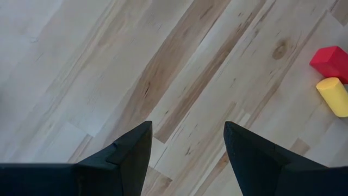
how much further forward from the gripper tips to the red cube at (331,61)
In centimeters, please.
16.6 centimeters.

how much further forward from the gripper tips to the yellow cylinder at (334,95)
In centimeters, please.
16.1 centimeters.

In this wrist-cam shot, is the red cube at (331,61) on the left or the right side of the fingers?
Right.

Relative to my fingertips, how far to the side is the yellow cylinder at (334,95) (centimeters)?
23.7 centimeters right.

